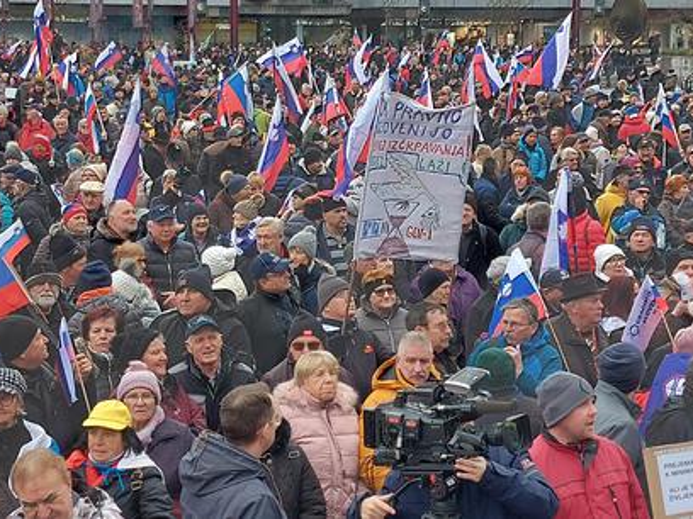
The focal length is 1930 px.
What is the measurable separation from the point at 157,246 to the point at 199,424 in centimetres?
343

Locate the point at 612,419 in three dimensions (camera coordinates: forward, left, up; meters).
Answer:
(7.02, -0.97, -0.59)

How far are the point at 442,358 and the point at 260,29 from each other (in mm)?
56410

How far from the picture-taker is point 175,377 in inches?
317

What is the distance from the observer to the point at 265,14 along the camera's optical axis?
6483 cm

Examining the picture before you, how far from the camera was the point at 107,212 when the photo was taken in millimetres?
11362

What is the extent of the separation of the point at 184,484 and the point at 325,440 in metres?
1.07

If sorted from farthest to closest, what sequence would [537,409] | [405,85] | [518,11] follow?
[518,11], [405,85], [537,409]

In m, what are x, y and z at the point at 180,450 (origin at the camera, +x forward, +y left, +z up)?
(7.12, 0.61, -0.71)

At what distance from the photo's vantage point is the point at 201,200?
14.3 meters

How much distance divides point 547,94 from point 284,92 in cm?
385

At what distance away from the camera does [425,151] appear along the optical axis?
9.86 metres

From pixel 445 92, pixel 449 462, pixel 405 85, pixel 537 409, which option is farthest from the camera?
pixel 405 85

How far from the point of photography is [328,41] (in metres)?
58.6

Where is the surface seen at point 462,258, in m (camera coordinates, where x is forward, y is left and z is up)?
(13.04, -0.79, 0.01)

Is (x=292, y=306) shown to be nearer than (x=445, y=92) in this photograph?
Yes

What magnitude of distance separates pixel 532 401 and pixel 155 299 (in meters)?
3.72

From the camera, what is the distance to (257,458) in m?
6.06

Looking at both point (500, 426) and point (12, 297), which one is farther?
point (12, 297)

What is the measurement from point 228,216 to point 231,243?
5.96 feet

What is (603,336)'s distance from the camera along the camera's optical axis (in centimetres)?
944

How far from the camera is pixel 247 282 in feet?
35.5

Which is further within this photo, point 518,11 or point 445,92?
point 518,11
